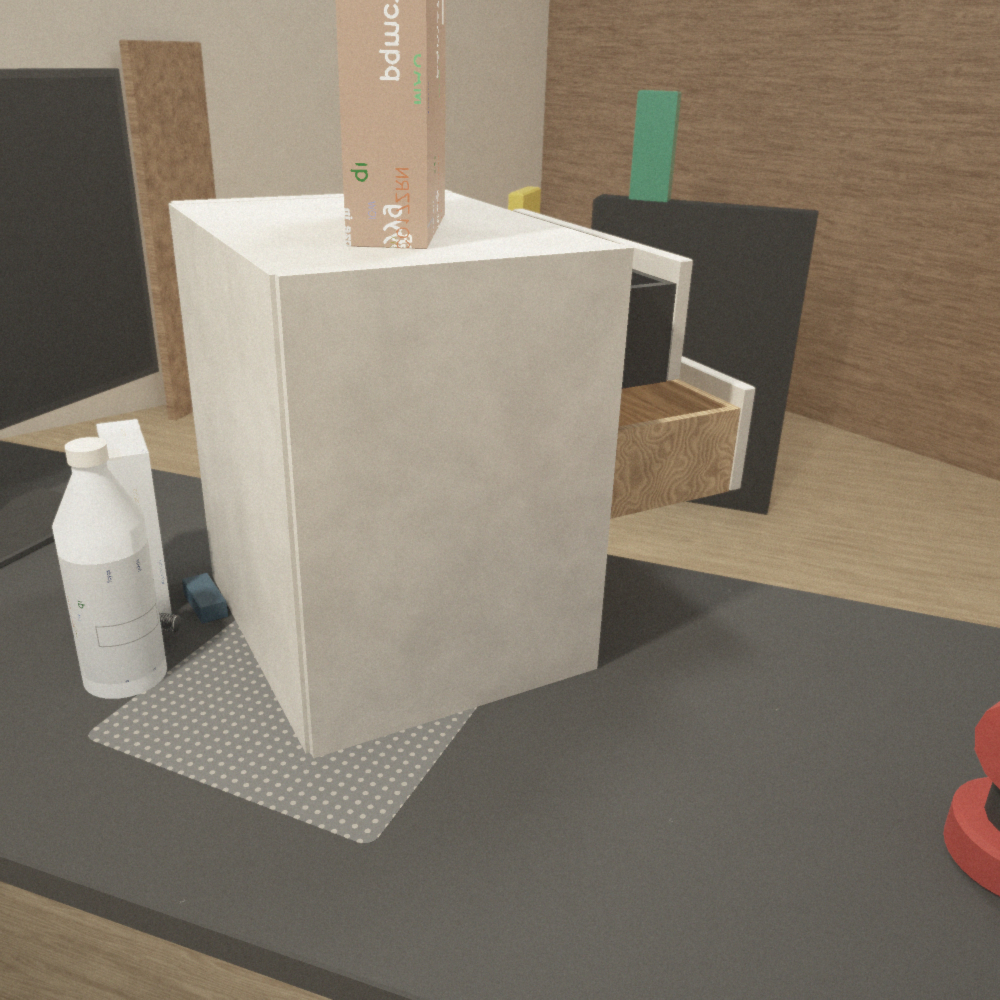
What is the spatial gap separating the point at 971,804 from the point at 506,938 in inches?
13.37

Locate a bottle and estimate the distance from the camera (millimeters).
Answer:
[108,578], 749 millimeters

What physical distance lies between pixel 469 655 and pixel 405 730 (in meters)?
0.080

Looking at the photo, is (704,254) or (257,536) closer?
(257,536)

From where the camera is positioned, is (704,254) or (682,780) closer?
(682,780)

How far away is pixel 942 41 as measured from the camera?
118.71 inches

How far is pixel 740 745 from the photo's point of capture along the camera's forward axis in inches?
30.13

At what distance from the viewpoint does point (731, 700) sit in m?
0.818

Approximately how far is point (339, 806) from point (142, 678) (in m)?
0.227

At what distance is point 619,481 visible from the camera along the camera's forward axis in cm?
81.3

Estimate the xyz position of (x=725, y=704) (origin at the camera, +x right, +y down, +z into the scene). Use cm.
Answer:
(19.4, 17.6, 81.3)

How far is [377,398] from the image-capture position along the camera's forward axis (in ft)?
2.100

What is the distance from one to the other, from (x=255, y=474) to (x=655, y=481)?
343 mm

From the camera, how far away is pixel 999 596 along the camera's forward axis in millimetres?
2539

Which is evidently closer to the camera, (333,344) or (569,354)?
(333,344)

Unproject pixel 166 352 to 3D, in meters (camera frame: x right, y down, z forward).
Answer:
(-1.206, -0.533, 3.416)

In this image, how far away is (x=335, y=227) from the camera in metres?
0.736

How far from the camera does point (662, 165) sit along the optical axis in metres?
2.639
